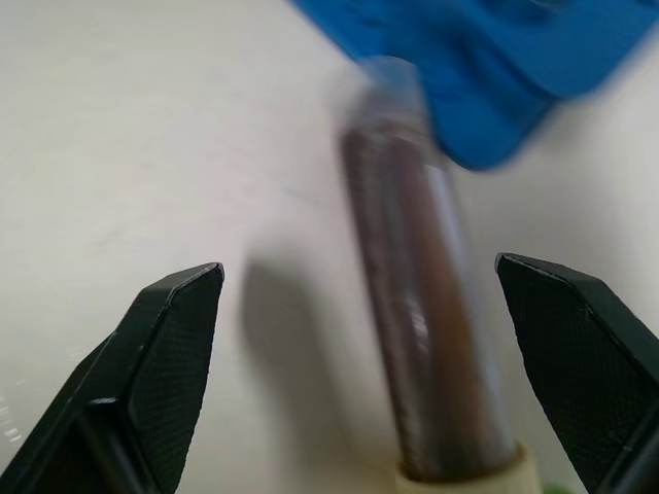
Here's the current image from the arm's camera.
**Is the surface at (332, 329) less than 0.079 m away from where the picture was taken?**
no

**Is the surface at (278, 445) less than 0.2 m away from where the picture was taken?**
yes

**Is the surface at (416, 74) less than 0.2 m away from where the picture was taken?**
yes

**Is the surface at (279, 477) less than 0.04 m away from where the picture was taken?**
no

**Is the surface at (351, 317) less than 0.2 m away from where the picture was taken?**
yes

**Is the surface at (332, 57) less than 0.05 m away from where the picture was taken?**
no

